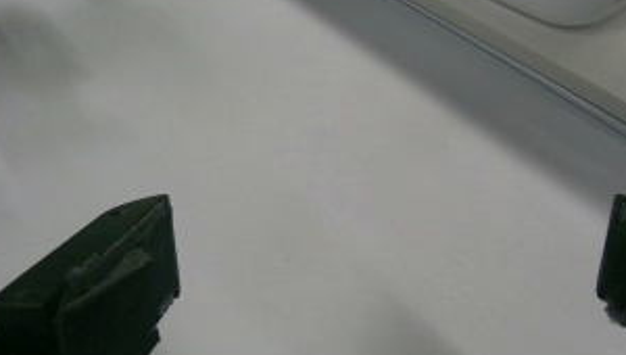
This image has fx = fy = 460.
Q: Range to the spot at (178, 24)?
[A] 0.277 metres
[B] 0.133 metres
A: A
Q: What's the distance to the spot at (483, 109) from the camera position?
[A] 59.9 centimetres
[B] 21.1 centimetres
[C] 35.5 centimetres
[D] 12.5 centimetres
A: B
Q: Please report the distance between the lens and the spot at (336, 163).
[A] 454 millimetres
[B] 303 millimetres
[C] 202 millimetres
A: C
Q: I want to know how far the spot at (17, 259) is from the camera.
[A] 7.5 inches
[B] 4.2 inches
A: A
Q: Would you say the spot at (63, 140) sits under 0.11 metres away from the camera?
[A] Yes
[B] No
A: B
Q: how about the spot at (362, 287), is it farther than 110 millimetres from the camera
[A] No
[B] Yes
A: B
